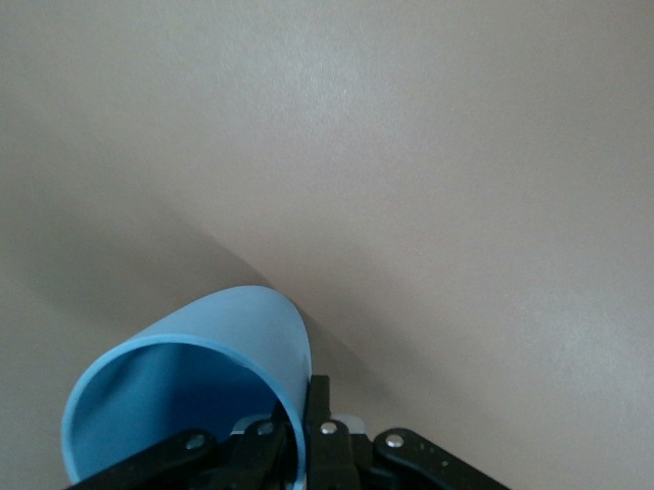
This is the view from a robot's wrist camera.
As for the spot at pixel [80, 398] and the spot at pixel [363, 260], the farther away is the spot at pixel [363, 260].
The spot at pixel [40, 460] and the spot at pixel [243, 44] differ in depth, and the closer of them is the spot at pixel [243, 44].
The scene depth at the spot at pixel [96, 57] is 8 in.
